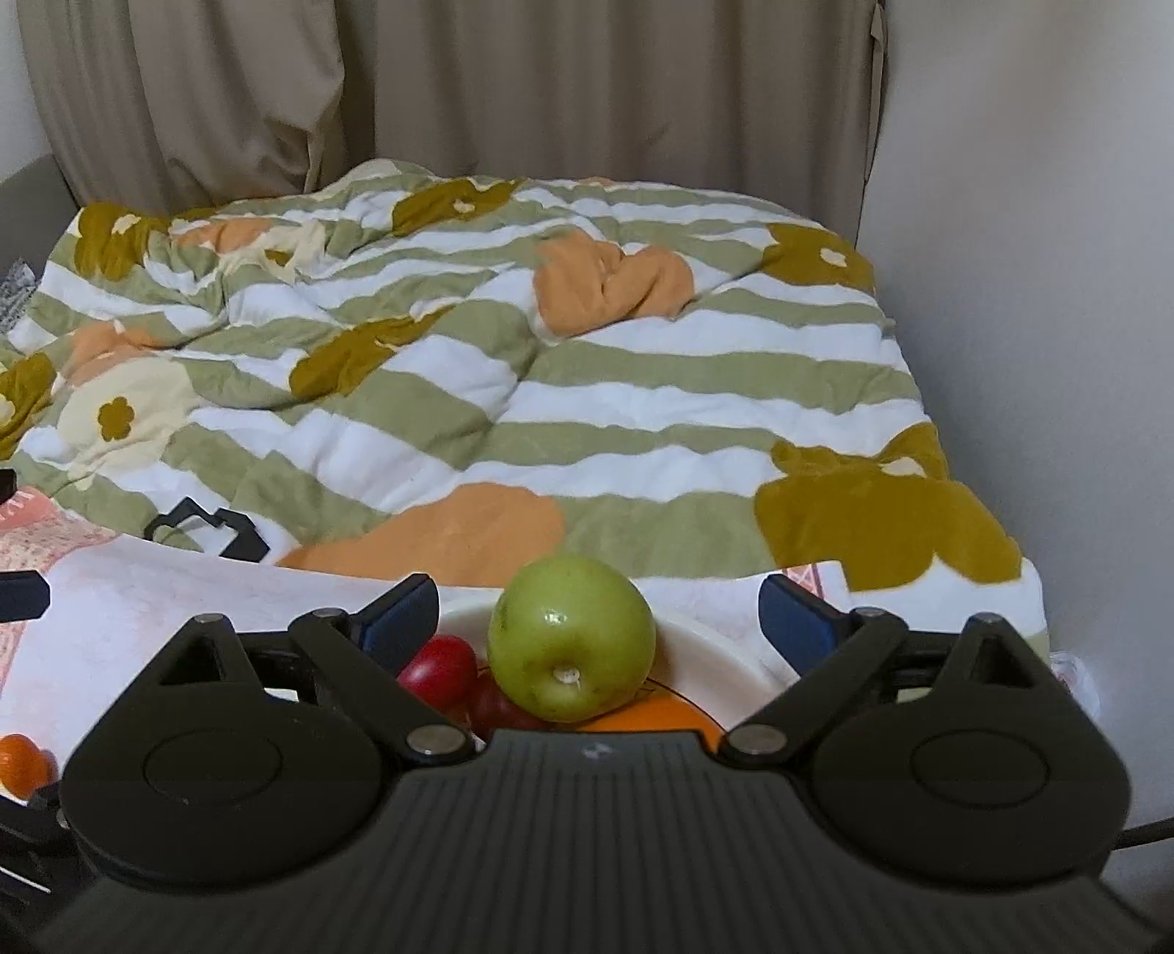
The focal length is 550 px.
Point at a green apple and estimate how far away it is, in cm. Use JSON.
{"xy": [571, 637], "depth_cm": 15.1}
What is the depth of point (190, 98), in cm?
79.3
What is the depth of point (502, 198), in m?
0.93
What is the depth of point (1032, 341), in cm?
52.6
